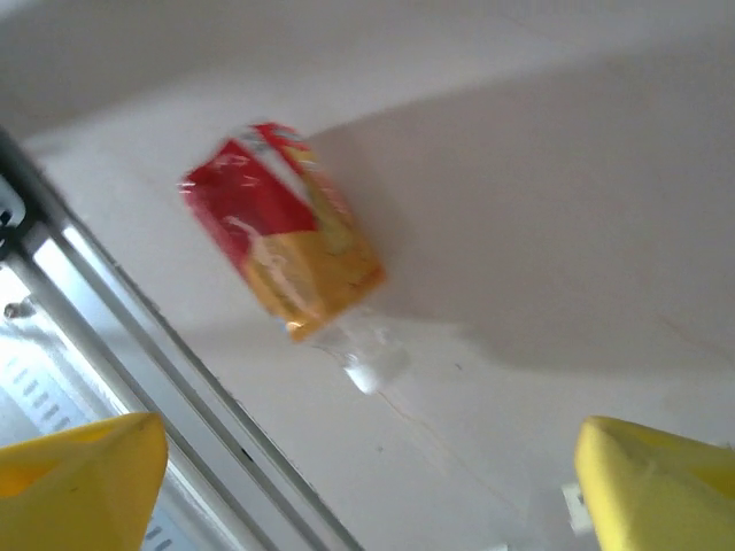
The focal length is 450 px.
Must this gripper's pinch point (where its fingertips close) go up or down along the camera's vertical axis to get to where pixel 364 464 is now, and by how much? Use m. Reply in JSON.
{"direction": "down", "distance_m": 0.079}

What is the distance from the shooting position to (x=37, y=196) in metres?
0.28

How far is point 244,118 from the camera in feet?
0.80

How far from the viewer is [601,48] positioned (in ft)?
0.68

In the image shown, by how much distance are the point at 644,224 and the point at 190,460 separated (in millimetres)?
302

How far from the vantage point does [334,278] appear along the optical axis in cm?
19.5

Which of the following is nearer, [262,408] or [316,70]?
[316,70]

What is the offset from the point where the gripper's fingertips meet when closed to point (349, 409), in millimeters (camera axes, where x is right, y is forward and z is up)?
(-10, 170, -45)

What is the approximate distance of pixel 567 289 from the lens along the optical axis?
228mm

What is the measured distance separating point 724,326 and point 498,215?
4.73 inches

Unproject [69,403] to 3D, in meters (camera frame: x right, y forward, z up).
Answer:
(-0.204, 0.307, -0.088)

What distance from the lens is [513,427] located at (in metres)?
0.25

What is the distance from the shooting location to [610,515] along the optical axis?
83 mm

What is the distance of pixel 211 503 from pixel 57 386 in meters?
0.13

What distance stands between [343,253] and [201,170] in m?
0.07

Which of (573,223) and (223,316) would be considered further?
(223,316)

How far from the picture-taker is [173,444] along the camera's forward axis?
0.971ft

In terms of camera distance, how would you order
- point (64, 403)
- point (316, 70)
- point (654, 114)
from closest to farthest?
1. point (654, 114)
2. point (316, 70)
3. point (64, 403)

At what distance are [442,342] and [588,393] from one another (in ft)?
0.26

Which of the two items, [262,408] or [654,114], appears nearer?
[654,114]

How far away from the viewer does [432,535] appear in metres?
0.27

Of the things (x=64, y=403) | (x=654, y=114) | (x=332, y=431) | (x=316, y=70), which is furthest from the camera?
(x=64, y=403)

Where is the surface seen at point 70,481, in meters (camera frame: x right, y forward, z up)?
(-0.044, 0.066, -0.031)

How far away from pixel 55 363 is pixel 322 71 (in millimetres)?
259

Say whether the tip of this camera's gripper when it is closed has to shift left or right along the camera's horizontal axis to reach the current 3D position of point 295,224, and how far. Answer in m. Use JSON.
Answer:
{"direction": "left", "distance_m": 0.031}

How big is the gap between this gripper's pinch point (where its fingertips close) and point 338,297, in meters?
0.10

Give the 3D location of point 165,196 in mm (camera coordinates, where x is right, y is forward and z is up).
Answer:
(-117, 263, 46)
